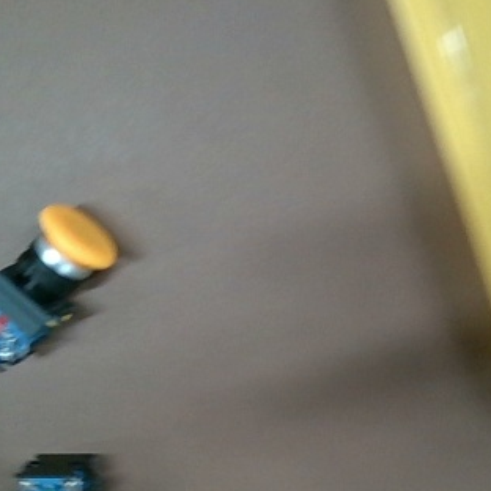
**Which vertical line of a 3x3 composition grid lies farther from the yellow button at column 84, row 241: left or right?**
right

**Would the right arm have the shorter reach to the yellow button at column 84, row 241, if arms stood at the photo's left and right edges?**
no

